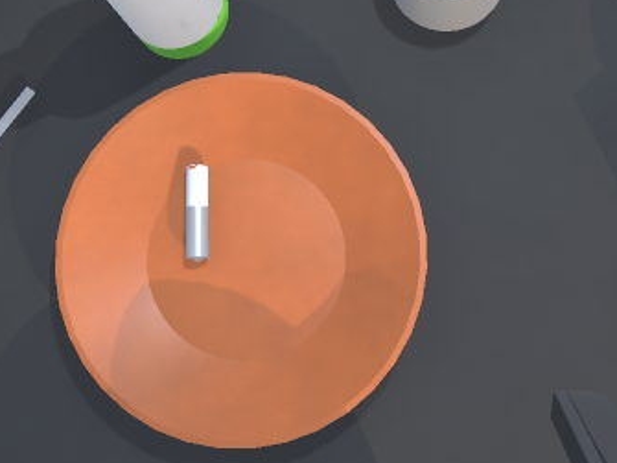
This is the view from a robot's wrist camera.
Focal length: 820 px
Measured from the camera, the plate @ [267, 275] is 15.4 in away.
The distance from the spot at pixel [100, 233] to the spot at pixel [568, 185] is 8.8 in.
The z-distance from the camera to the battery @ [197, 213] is 15.2 in.
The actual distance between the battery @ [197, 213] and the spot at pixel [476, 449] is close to 6.6 in.
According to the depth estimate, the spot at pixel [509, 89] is 15.5 in from the camera.
